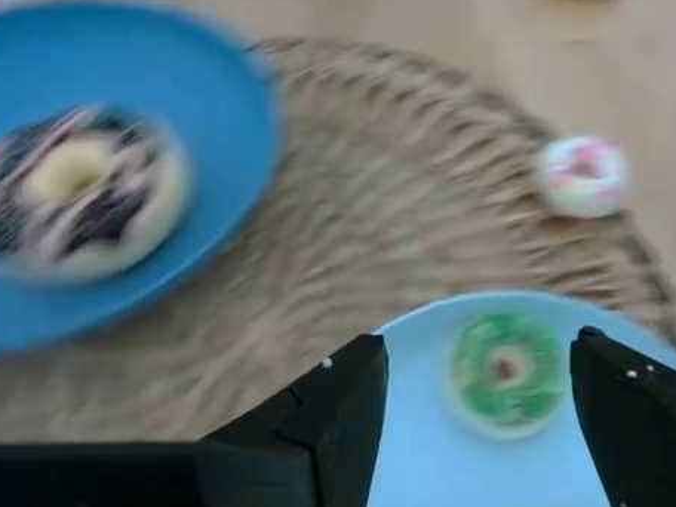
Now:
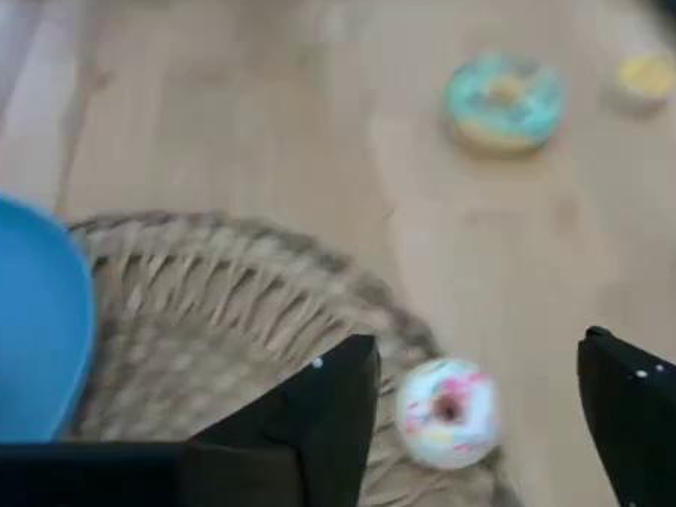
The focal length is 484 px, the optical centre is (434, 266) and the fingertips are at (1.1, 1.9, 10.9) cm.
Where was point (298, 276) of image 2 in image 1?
[424, 87]
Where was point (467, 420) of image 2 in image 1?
[603, 174]
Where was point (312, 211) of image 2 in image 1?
[422, 40]
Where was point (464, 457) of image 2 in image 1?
[604, 203]
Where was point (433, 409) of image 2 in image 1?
[572, 167]
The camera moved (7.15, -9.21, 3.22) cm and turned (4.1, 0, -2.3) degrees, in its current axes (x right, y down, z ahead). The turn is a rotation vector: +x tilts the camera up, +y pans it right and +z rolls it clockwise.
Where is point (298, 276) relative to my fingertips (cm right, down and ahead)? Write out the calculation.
Match in image 1: (424, 87)
Lens distortion: small
With the camera's turn undone = (424, 87) rotated by (-4.1, 0, 2.3) degrees = (431, 125)
Disparity in y = 125 − 276 = -151 px
Pixels from centre = 125 − 266 = -141 px
Depth = (focal length × move down − pixels from centre × move ahead) / disparity = (484 × (-9.21) − (-141) × 3.22) / (-151) = (-4457.64 − (-454.02)) / (-151) = -4003.62 / (-151) = 26.5 cm
Right of the camera = (x − centre x) × depth / focal length = (298 − 434) × 26.5 / 484 = -7.4 cm
Down from the camera = (y − centre y) × depth / focal length = (276 − 266) × 26.5 / 484 = 0.5 cm
Offset = (right, down, depth) − fingertips = (-7.4, 0.5, 26.5) − (1.1, 1.9, 10.9) = (-8.5, -1.4, 15.6) cm
If I closed now, would that point be between the fingertips? no
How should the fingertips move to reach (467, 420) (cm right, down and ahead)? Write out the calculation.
Match in image 1: (603, 174)
Lens distortion: small
With the camera's turn undone = (603, 174) rotated by (-4.1, 0, 2.3) degrees = (604, 216)
Disparity in y = 216 − 420 = -204 px
Pixels from centre = 216 − 266 = -50 px
Depth = (focal length × move down − pixels from centre × move ahead) / disparity = (484 × (-9.21) − (-50) × 3.22) / (-204) = (-4457.64 − (-161)) / (-204) = -4296.64 / (-204) = 21.1 cm
Right of the camera = (x − centre x) × depth / focal length = (467 − 434) × 21.1 / 484 = 1.4 cm
Down from the camera = (y − centre y) × depth / focal length = (420 − 266) × 21.1 / 484 = 6.7 cm
Offset = (right, down, depth) − fingertips = (1.4, 6.7, 21.1) − (1.1, 1.9, 10.9) = (0.3, 4.8, 10.2) cm
If I closed now, would that point be between the fingertips? no
